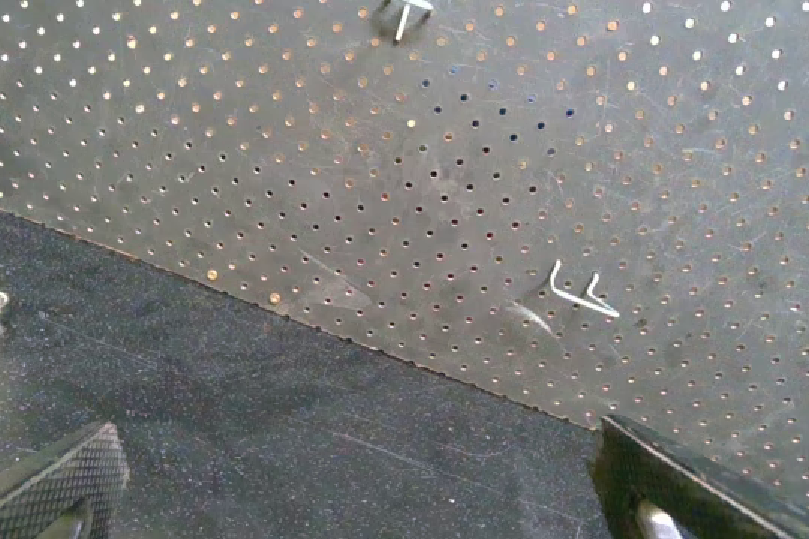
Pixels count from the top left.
**Question:** How far away from the fingertips is the pegboard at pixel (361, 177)?
**Answer:** 261 mm

